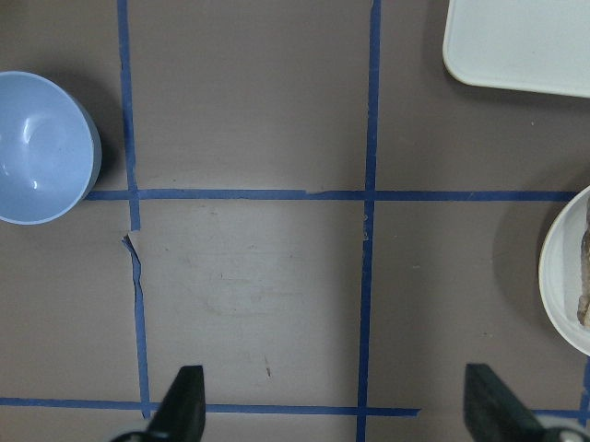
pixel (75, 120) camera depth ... 16.5in.
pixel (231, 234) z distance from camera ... 17.3in.
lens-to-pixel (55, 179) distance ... 16.9in.
